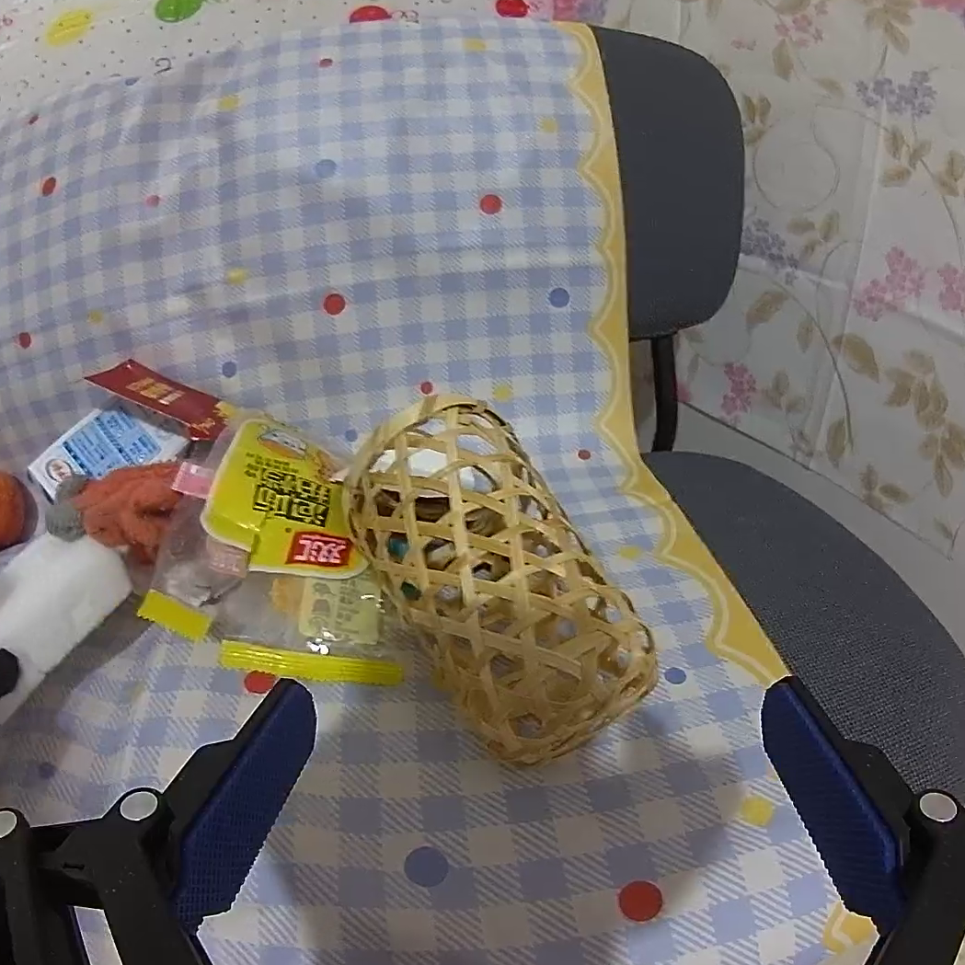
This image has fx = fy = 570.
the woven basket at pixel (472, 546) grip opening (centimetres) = 6.7
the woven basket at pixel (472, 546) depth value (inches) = 7.6
